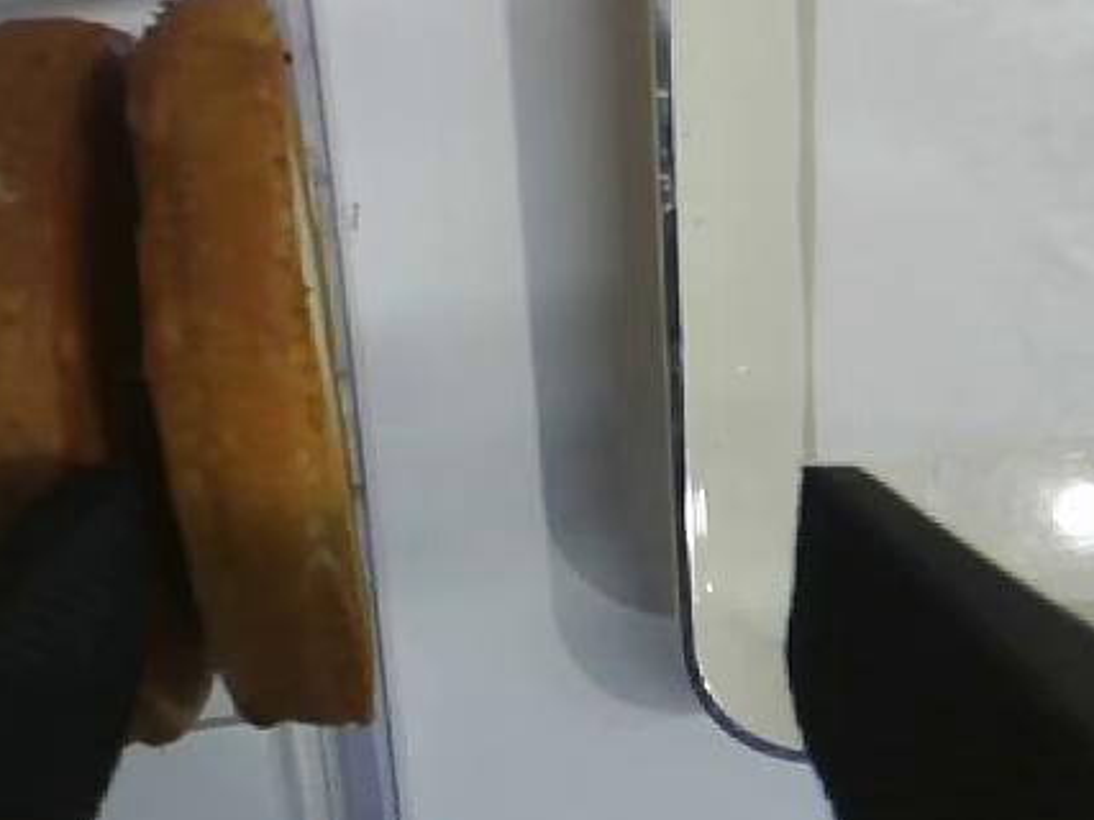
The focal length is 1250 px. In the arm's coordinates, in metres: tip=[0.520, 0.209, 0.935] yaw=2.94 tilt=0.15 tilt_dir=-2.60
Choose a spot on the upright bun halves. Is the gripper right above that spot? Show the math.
Upright bun halves: pixel (247, 367)
Spot straight below the gripper: (394, 254)
Offset right in the image ≈ -0.022 m
Offset up in the image ≈ 0.016 m (measured in the arm's xy plane; from this camera angle, the point appears below the landing spot)
Image right, in the arm's axes = (cos(yaw), sin(yaw)) = (cos(2.94), sin(2.94)) = (-0.980, 0.200)
Image up, in the arm's axes = (-sin(yaw), cos(yaw)) = (-0.200, -0.980)
Move = offset right × image right + offset up × image up = -0.022 × (-0.980, 0.200) + 0.016 × (-0.200, -0.980) = (0.018, -0.020) m
Goal = tip + move = (0.520, 0.209) + (0.018, -0.020) = (0.538, 0.189) m
Length of the move = √(0.018² + (-0.020)²) = 0.027 m
Lined up (within 0.02 m)? 0.027 ≥ 0.02, so no
